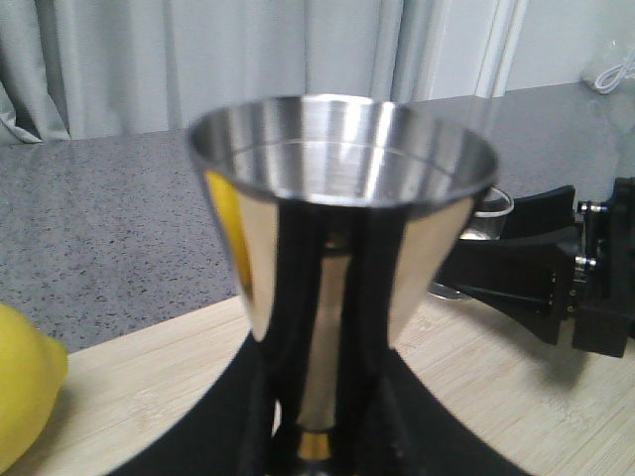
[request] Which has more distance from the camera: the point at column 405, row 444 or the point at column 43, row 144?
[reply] That would be the point at column 43, row 144.
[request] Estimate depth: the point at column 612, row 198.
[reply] The point at column 612, row 198 sits about 25.2 cm away.
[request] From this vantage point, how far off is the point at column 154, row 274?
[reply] 31.5 cm.
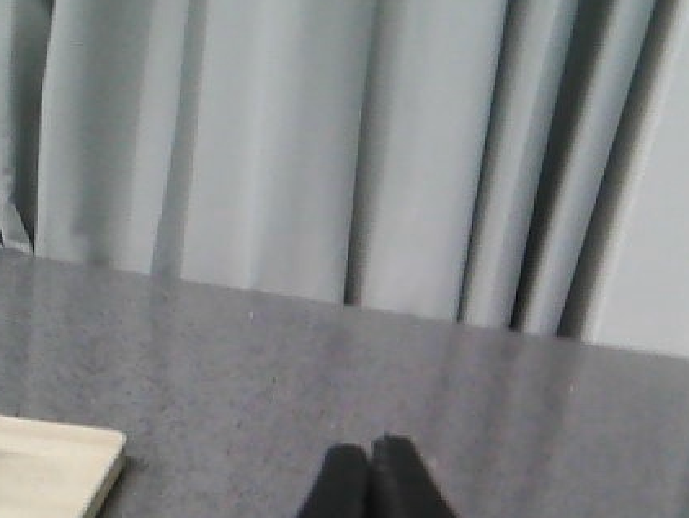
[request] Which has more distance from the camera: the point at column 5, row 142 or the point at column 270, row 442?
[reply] That would be the point at column 5, row 142.
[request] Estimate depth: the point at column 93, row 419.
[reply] The point at column 93, row 419 sits about 49.2 cm away.
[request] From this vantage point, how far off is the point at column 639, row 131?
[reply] 71.4 cm.
